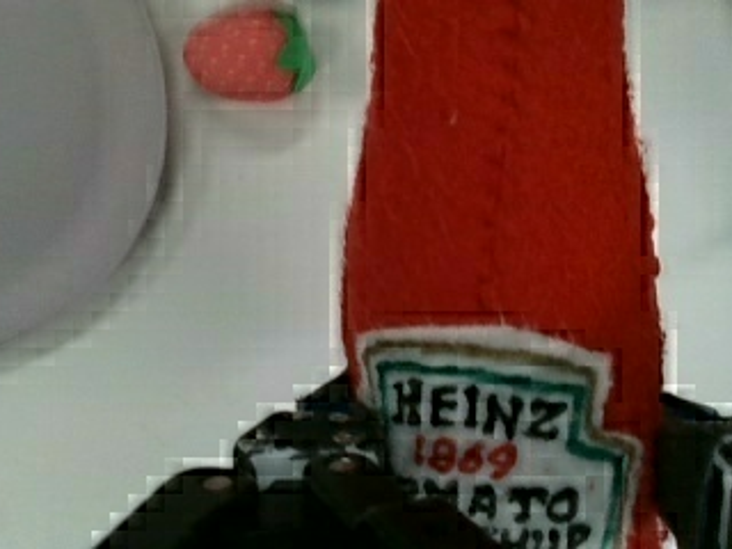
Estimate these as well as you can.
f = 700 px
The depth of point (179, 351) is 34.1cm.
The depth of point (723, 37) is 35.1cm.
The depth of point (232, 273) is 34.1cm.
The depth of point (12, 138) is 34.4cm.
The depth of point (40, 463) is 34.0cm.
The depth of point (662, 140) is 34.7cm.
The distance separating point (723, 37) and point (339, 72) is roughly 19.0cm.
